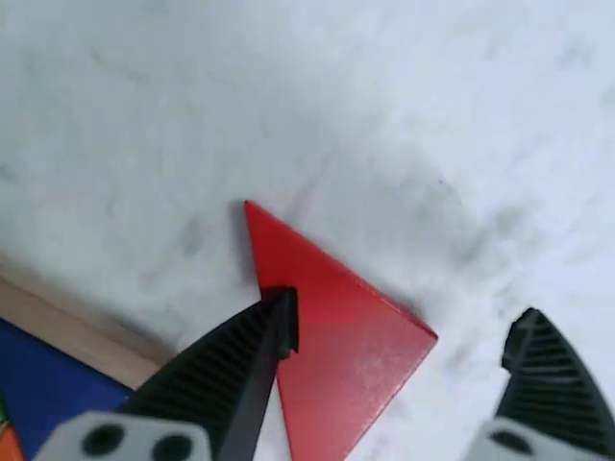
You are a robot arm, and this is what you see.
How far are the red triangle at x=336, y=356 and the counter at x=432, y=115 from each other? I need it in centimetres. 7.5
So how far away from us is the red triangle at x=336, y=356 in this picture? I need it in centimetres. 12.7
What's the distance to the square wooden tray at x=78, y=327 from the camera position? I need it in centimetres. 11.6
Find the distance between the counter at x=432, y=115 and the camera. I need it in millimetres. 124
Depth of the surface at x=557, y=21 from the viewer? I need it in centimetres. 12.3
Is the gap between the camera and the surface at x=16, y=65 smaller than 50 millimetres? no
